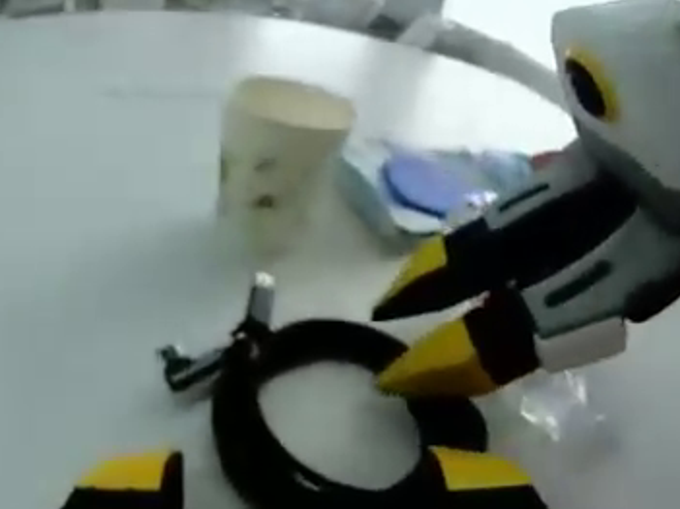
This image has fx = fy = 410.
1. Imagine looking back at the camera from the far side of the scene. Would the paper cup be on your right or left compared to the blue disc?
right
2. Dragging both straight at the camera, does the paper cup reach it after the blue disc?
no
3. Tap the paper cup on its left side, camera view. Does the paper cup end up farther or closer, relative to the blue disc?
closer
